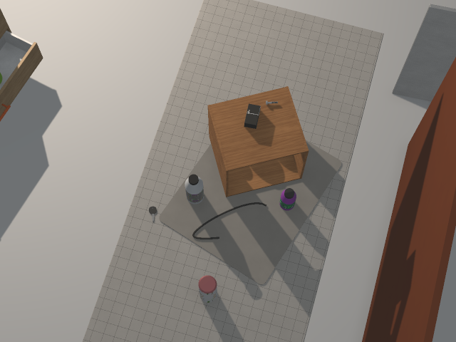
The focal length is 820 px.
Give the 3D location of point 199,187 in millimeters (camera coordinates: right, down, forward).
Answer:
(-86, 48, 2453)

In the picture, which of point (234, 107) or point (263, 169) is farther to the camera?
point (263, 169)

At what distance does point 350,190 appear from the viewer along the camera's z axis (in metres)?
3.46

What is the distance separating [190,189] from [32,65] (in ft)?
4.30

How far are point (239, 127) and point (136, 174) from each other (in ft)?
3.83

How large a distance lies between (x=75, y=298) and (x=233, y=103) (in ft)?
4.20

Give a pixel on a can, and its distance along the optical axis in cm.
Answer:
[207,288], 233.3 cm

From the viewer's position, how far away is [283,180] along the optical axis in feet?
8.47

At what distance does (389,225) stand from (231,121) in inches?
48.89

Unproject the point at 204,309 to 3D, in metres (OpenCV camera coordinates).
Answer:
(-0.071, 0.412, 2.447)

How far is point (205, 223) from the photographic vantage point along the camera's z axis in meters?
2.53

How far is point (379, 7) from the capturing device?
377.3 centimetres

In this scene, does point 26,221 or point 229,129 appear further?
point 26,221

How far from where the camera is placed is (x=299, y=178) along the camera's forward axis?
258.7 cm

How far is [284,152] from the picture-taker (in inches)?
93.39

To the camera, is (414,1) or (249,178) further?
(414,1)

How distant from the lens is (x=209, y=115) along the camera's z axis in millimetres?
2438

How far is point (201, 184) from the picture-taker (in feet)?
8.08
